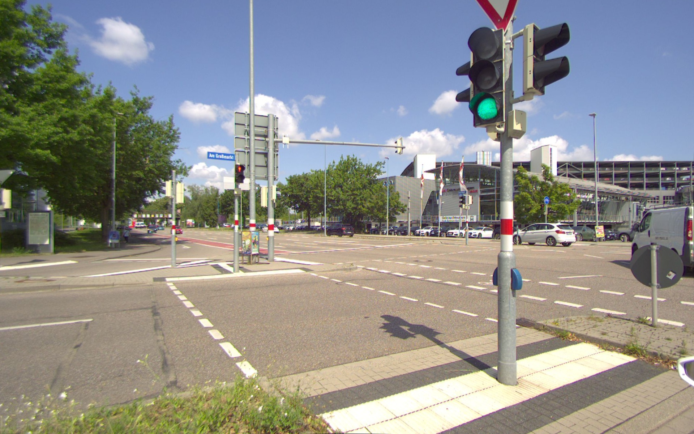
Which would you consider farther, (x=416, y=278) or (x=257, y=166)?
(x=257, y=166)

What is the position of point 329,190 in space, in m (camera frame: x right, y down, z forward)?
(-3.07, -4.31, 54.75)

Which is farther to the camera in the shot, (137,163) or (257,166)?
(137,163)

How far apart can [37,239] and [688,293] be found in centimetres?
2800

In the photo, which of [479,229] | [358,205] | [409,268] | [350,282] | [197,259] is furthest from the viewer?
[358,205]

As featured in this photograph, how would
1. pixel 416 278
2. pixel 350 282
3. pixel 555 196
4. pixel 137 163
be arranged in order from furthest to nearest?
pixel 137 163 > pixel 555 196 > pixel 416 278 > pixel 350 282

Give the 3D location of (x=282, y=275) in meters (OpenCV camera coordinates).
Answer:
(-1.86, 1.49, 9.86)

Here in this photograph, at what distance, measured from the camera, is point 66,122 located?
19.8m

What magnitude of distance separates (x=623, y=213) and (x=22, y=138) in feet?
255

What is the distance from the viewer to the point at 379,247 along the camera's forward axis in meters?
20.9

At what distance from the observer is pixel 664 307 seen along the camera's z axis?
20.8 feet

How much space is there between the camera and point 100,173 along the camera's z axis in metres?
30.1

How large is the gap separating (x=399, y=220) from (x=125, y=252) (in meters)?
61.5

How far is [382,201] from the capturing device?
51225mm

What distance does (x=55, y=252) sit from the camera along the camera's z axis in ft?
66.2

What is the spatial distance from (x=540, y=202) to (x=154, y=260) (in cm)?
2869

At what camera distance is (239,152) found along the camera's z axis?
1554 cm

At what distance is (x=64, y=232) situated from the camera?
27214mm

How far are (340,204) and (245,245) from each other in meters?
40.1

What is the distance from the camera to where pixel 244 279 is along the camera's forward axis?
30.2 ft

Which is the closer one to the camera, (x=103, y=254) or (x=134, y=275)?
(x=134, y=275)

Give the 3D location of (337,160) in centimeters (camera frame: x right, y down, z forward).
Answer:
(-199, -927, 5766)

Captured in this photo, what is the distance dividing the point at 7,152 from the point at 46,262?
29.0 feet
